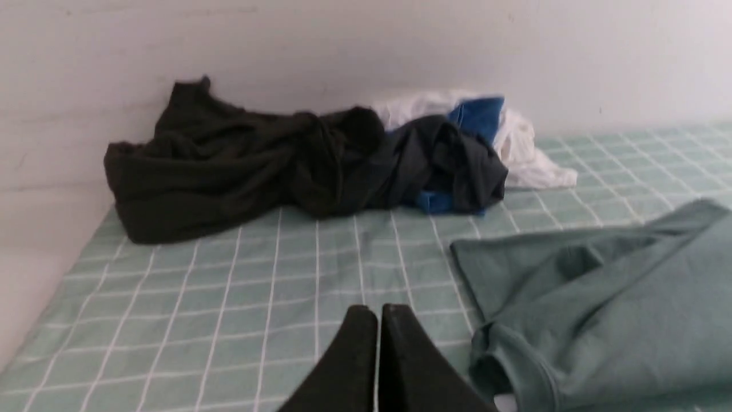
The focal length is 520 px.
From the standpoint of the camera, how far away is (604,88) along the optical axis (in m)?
0.801

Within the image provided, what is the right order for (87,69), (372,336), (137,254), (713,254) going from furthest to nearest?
(87,69) → (137,254) → (713,254) → (372,336)

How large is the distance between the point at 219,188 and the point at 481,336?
1.202ft

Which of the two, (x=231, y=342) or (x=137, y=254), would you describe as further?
(x=137, y=254)

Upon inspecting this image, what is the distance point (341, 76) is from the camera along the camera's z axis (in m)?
0.767

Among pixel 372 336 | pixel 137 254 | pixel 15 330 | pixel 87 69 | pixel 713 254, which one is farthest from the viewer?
pixel 87 69

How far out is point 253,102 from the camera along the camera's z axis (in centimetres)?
77.9

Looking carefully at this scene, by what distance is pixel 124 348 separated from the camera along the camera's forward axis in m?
0.486

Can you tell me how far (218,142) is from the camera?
69.0cm

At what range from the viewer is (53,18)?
690mm

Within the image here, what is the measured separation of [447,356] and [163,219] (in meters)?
0.379

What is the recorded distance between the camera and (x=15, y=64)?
2.356 feet

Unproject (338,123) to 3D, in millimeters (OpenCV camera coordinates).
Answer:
(-45, -128, 742)

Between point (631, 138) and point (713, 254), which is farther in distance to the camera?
point (631, 138)

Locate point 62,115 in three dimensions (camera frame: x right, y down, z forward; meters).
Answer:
(-0.450, -0.142, 0.763)

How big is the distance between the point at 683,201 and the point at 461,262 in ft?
1.039

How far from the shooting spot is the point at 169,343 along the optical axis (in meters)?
0.490

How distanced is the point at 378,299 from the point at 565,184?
12.92 inches

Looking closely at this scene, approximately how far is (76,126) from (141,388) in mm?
494

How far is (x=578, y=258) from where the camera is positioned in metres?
0.507

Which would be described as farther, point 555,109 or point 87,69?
point 555,109

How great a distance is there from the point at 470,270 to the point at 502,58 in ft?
1.227

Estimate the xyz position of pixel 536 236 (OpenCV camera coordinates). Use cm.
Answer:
(18.9, 2.7, 58.7)
